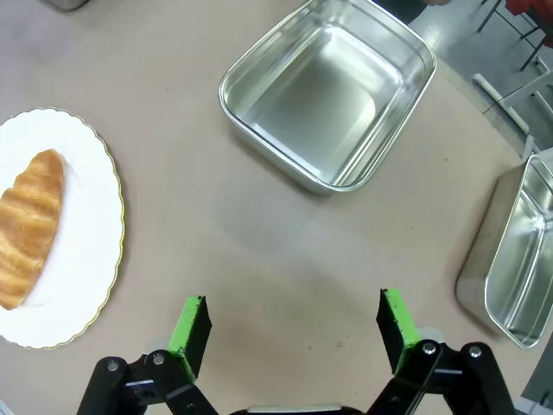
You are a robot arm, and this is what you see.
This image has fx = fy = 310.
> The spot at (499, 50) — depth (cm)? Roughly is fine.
147 cm.
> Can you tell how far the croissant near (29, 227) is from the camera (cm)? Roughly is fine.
19 cm.
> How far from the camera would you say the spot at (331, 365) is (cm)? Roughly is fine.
25 cm.
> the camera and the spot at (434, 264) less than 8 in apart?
Nope.
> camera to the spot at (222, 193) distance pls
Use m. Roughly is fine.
0.25 m.
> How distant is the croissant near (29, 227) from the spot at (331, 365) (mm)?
278 mm.
